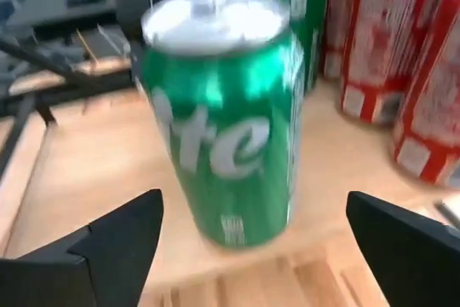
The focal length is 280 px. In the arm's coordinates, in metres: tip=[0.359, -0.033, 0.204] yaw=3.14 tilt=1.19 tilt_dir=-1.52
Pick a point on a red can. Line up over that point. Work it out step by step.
Red can: pixel (388, 28)
Where the gripper would land: (268, 274)
Error right in the image ≈ 0.087 m
Error up in the image ≈ 0.111 m
Image right, in the arm's axes = (cos(yaw), sin(yaw)) = (cos(3.14), sin(3.14)) = (-1.000, 0.002)
Image up, in the arm's axes = (-sin(yaw), cos(yaw)) = (-0.002, -1.000)
Move = error right * image right + error up * image up = 0.087 * (-1.000, 0.002) + 0.111 * (-0.002, -1.000) = (-0.087, -0.111) m
Target = tip + move = (0.359, -0.033) + (-0.087, -0.111) = (0.272, -0.144) m
Distance to move = sqrt((-0.087)^2 + (-0.111)^2) = 0.141 m
Lined up to begin with (within 0.02 m)? 0.141 >= 0.02, so no
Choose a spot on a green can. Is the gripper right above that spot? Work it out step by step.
Green can: pixel (307, 13)
Where the gripper would land: (268, 274)
Error right in the image ≈ 0.045 m
Error up in the image ≈ 0.154 m
Image right, in the arm's axes = (cos(yaw), sin(yaw)) = (cos(3.14), sin(3.14)) = (-1.000, 0.002)
Image up, in the arm's axes = (-sin(yaw), cos(yaw)) = (-0.002, -1.000)
Move = error right * image right + error up * image up = 0.045 * (-1.000, 0.002) + 0.154 * (-0.002, -1.000) = (-0.045, -0.154) m
Target = tip + move = (0.359, -0.033) + (-0.045, -0.154) = (0.314, -0.187) m
Distance to move = sqrt((-0.045)^2 + (-0.154)^2) = 0.160 m
Lined up (within 0.02 m)? 0.160 >= 0.02, so no
